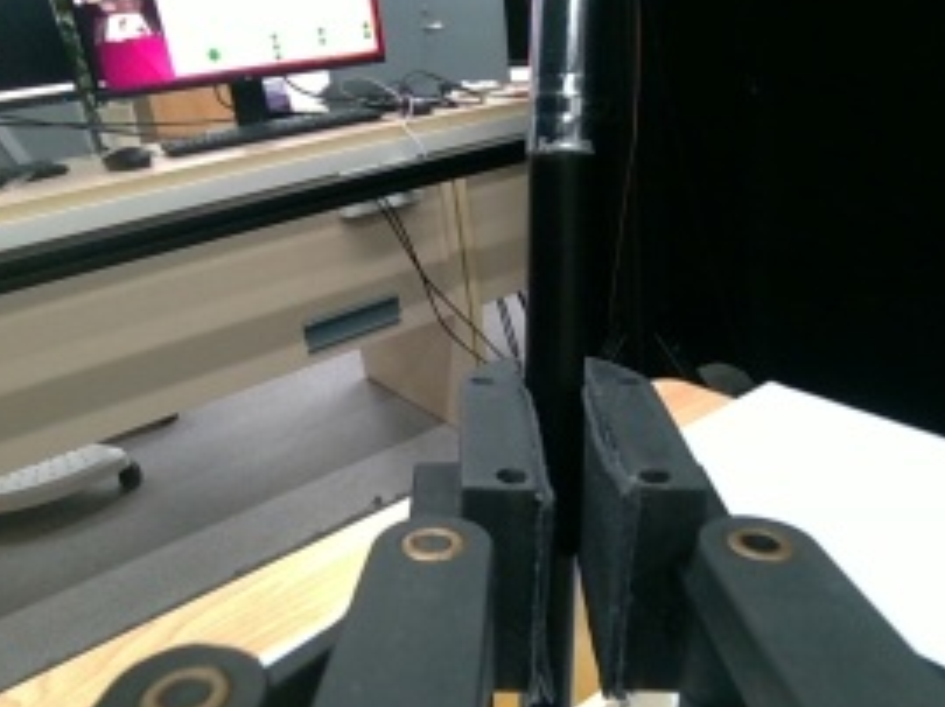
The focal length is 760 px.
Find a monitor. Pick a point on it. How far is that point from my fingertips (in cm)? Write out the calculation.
Where the fingertips would meet: at (535, 431), depth ~ 11.4 cm
Monitor: at (187, 22), depth ~ 152.8 cm
Ahead = object depth - fingertip depth = 152.8 - 11.4 = 141.4 cm
Right of the fingertips ~ -58.3 cm
Down from the fingertips ~ -73.3 cm
Straight-line distance = sqrt(ahead**2 + right**2 + down**2) = sqrt(141.4**2 + (-58.3)**2 + (-73.3)**2) = 169.6 cm
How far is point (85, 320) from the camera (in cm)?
126.1
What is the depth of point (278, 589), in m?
0.433
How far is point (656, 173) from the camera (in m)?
1.393
